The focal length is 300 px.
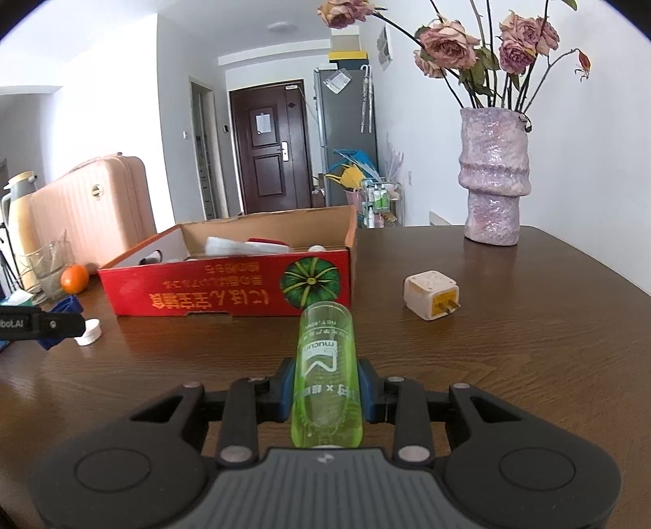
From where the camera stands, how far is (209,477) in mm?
48

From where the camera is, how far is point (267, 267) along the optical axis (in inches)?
11.18

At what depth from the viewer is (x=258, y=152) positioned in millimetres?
4240

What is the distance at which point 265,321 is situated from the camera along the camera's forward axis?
30.6cm

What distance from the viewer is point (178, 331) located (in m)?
0.300

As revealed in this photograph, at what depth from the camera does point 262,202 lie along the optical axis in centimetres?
460.1

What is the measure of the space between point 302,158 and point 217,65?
6.788 feet

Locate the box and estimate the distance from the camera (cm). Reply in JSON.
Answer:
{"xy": [228, 289], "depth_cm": 30.1}

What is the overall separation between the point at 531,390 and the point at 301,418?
0.180 m

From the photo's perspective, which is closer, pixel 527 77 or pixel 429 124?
pixel 527 77

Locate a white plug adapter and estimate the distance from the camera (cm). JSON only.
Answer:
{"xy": [431, 295], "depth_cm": 26.7}

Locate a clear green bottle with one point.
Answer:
[326,366]

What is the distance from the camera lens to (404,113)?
1.613 metres

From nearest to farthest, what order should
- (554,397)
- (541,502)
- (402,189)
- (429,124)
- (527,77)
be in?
(541,502)
(554,397)
(527,77)
(429,124)
(402,189)

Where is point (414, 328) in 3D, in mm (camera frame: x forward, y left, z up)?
(274, -81, -32)

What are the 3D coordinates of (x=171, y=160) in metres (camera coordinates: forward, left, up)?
(2.424, 1.487, 1.274)

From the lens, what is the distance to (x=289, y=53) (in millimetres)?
3378

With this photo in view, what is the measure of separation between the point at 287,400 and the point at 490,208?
0.489 m

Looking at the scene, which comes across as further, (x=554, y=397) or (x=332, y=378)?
(x=554, y=397)

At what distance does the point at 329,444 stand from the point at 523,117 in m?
0.525

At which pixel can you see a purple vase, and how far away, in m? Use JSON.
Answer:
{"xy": [494, 191], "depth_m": 0.418}
